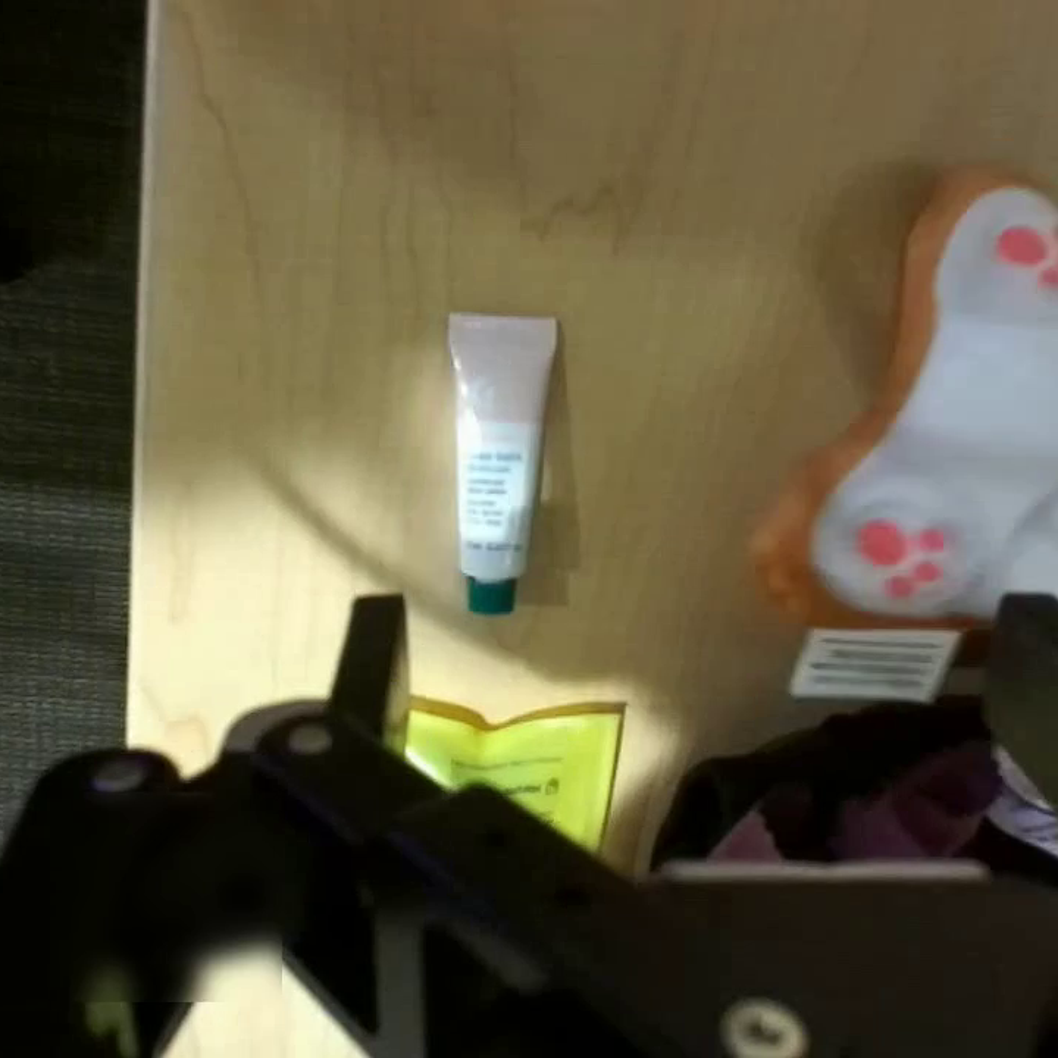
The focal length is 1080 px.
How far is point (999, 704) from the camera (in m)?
0.158
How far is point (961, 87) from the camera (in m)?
0.239
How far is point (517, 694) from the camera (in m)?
0.275
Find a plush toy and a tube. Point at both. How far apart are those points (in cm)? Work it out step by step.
Plush toy: at (1026, 426), depth: about 20.7 cm
Tube: at (498, 441), depth: about 25.2 cm
Offset in the image plane: about 10.1 cm
Depth offset = 25.2 - 20.7 = 4.5 cm
Distance = sqrt(offset in the image plane^2 + depth offset^2) = sqrt(10.1^2 + 4.5^2) = 11.1 cm
